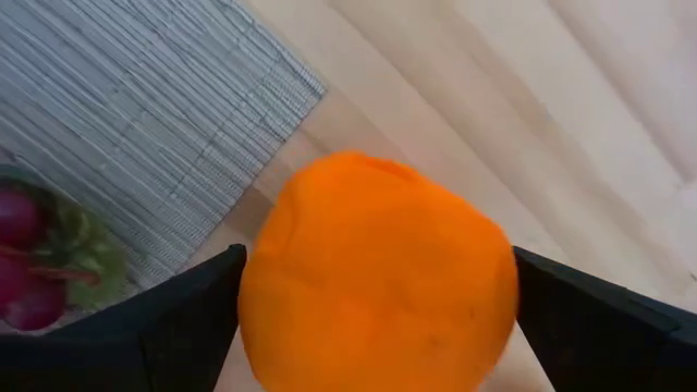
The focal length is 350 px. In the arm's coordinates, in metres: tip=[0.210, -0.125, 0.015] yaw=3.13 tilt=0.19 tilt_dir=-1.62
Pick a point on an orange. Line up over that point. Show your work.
Orange: pixel (378, 290)
Spot straight below the gripper: (380, 258)
Error right in the picture ≈ -0.003 m
Error up in the picture ≈ -0.001 m
Picture right, in the arm's axes = (cos(yaw), sin(yaw)) = (cos(3.13), sin(3.13)) = (-1.000, 0.012)
Picture up, in the arm's axes = (-sin(yaw), cos(yaw)) = (-0.012, -1.000)
Move = error right × picture right + error up × picture up = -0.003 × (-1.000, 0.012) + (-0.001) × (-0.012, -1.000) = (0.003, 0.001) m
Target = tip + move = (0.210, -0.125) + (0.003, 0.001) = (0.213, -0.124) m
Length of the move = √(0.003² + 0.001²) = 0.003 m
Lined up already (within 0.02 m)? 0.003 < 0.02, so yes
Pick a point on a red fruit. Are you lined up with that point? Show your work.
Red fruit: pixel (20, 213)
Spot straight below the gripper: (380, 258)
Error right in the picture ≈ -0.108 m
Error up in the picture ≈ 0.015 m
Picture right, in the arm's axes = (cos(yaw), sin(yaw)) = (cos(3.13), sin(3.13)) = (-1.000, 0.012)
Picture up, in the arm's axes = (-sin(yaw), cos(yaw)) = (-0.012, -1.000)
Move = error right × picture right + error up × picture up = -0.108 × (-1.000, 0.012) + 0.015 × (-0.012, -1.000) = (0.108, -0.016) m
Target = tip + move = (0.210, -0.125) + (0.108, -0.016) = (0.318, -0.141) m
Length of the move = √(0.108² + (-0.016)²) = 0.109 m
Lined up (within 0.02 m)? 0.109 ≥ 0.02, so no
